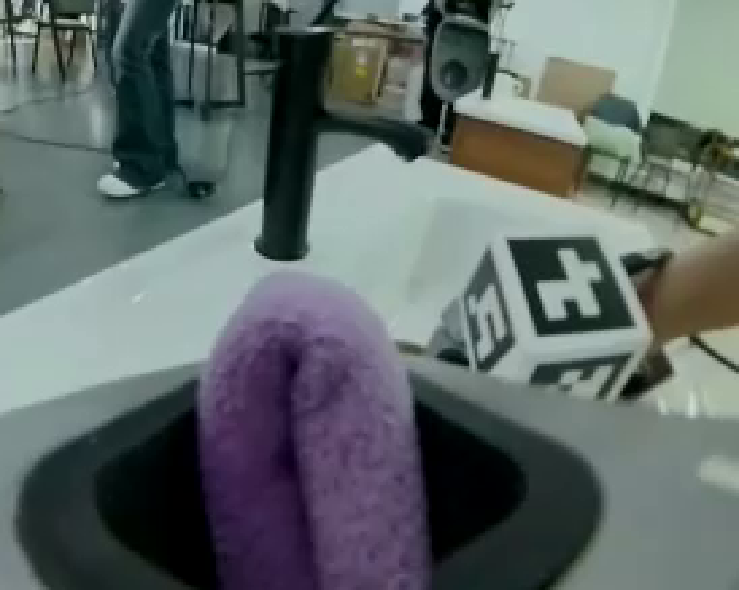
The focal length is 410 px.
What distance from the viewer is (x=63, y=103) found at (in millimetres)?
1810

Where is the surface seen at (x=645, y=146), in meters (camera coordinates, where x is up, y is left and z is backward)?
(1.108, -2.468, -3.170)

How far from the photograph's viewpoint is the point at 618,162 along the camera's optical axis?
3295mm

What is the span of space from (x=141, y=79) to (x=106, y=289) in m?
1.228

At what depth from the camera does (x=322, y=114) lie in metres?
0.270

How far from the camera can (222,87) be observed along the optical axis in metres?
2.437

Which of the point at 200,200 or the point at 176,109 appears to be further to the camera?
the point at 176,109

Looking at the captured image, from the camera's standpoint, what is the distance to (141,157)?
49.04 inches

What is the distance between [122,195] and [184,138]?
0.712 metres

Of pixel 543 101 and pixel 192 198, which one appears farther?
pixel 543 101

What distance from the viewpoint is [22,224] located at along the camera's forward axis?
964 millimetres

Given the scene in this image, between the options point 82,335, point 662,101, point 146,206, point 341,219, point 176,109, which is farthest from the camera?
point 662,101

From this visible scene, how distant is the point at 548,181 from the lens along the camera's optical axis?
48.20 inches

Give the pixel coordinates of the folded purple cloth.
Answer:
[316, 448]

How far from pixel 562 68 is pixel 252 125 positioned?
2.784 meters

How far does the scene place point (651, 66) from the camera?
2.901 meters

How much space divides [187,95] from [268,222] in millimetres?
2610

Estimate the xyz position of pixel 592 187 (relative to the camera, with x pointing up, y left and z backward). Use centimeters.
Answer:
(83.2, -198.2, -339.6)
